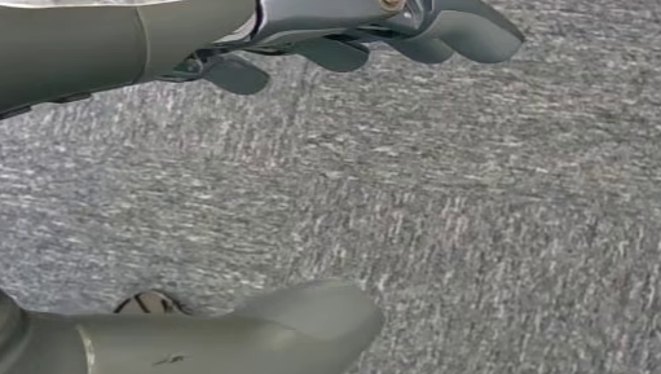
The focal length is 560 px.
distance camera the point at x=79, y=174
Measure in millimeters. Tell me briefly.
Roughly 754 mm.

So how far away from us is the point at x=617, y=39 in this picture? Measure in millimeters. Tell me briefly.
Depth: 652 mm.

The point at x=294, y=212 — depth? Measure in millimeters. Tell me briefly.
About 701 mm from the camera.

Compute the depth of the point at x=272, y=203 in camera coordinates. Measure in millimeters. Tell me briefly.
It's about 707 mm away.

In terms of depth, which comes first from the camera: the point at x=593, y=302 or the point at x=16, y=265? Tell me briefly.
The point at x=593, y=302 is closer.

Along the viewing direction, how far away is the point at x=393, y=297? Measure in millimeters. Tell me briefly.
679 mm from the camera.

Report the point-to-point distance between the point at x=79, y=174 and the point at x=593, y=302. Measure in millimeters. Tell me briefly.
Around 673 mm, point to point.

